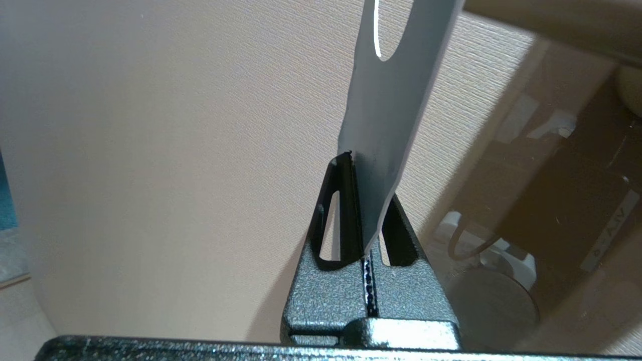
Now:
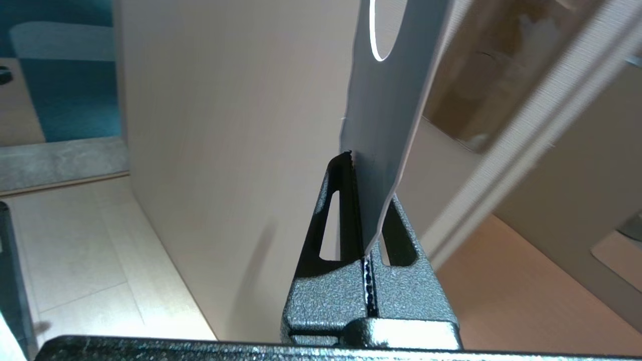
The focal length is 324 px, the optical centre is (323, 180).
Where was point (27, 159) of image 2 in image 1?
out of view
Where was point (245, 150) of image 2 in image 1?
[148, 290]
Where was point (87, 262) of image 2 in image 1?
out of view
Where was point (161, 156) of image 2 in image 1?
[59, 269]
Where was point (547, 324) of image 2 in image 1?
out of view
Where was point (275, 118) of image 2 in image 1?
[177, 260]
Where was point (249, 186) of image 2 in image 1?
[160, 336]
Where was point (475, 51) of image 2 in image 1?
[483, 249]
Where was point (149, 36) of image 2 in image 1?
[21, 125]
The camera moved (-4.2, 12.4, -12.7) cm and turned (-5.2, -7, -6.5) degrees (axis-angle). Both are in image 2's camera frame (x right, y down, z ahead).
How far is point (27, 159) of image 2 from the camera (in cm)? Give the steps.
Match in image 1: out of view, so can't triangulate
Estimated depth: about 109.7 cm
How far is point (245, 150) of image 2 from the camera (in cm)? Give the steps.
Match in image 1: (148, 290)
Lens distortion: small
With the camera's turn undone = (148, 290) rotated by (5.2, 7, 6.5) degrees = (191, 236)
Shift in y = 236 - 150 = 86 px
Pixels from centre = 236 - 180 = 56 px
Depth = (focal length * move down - pixels from centre * move ahead) / shift = (324 * 12.4 - 56 * (-12.7)) / 86 = (4017.6 - (-711.2)) / 86 = 4728.8 / 86 = 55.0 cm
